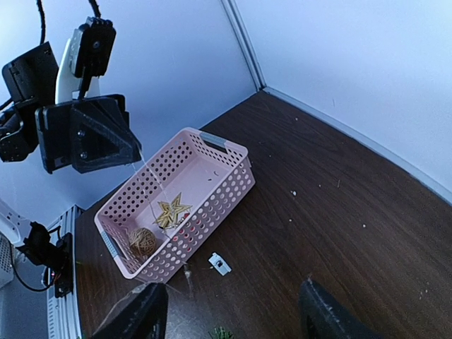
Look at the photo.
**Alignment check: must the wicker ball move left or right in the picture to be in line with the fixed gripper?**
right

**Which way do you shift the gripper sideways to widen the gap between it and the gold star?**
right

